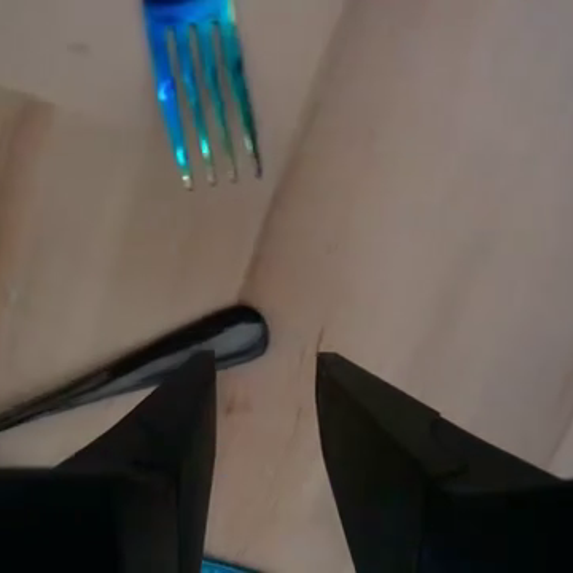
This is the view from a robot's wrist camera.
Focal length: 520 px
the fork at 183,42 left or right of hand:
left
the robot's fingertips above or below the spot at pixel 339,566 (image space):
above
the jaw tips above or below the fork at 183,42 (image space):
below
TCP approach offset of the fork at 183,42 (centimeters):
6.1
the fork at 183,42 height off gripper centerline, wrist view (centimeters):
7.2 up
